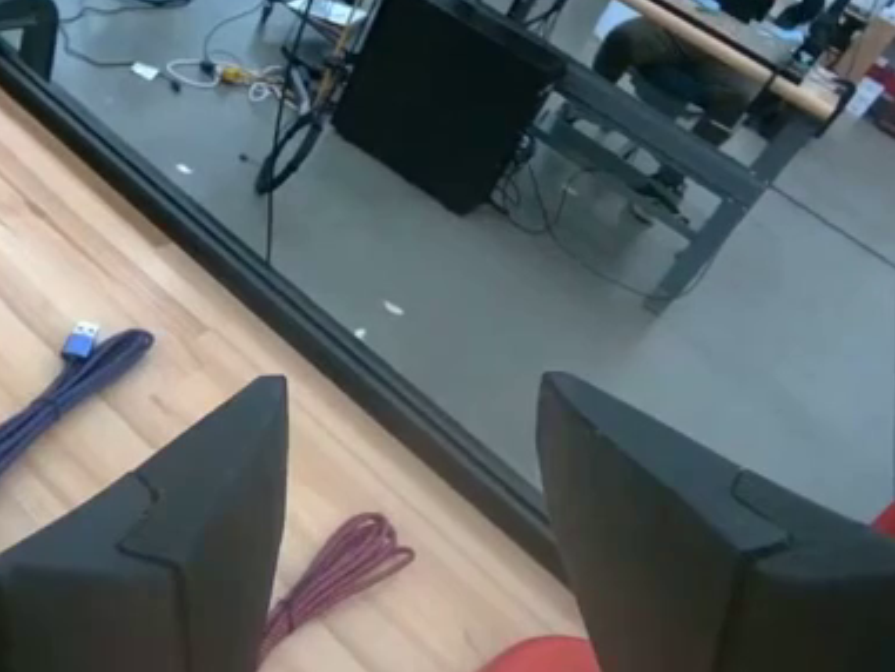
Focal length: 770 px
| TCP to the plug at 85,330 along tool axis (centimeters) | 30 |
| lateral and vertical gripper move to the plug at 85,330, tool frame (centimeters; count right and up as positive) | [-16, -13] |
